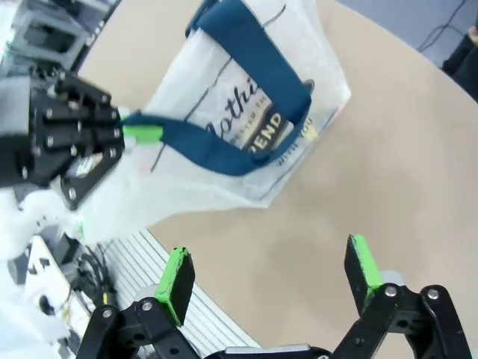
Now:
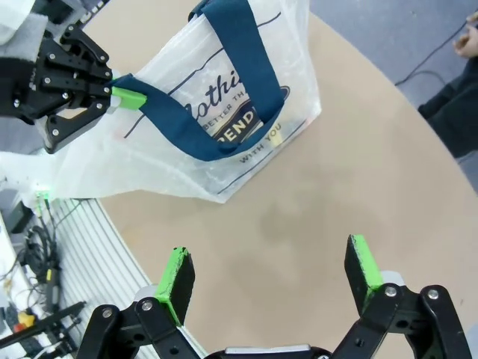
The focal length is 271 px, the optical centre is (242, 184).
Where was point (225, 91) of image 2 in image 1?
[246, 101]
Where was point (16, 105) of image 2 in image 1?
[24, 174]
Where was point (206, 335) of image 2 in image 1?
[269, 339]
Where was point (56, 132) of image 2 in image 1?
[73, 192]
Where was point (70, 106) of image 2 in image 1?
[83, 156]
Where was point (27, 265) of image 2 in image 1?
[82, 292]
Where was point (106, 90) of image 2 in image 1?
[116, 132]
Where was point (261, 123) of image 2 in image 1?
[290, 124]
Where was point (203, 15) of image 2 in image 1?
[200, 29]
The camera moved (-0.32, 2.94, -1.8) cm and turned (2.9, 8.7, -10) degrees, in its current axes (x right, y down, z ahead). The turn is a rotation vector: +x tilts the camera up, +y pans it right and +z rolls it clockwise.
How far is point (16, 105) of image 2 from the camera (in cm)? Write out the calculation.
In image 1: (24, 174)
Lens distortion: too large to triangulate
Depth ≈ 14.0 cm
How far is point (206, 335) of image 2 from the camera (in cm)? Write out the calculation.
In image 1: (269, 339)
Lens distortion: too large to triangulate
Depth ≈ 45.2 cm
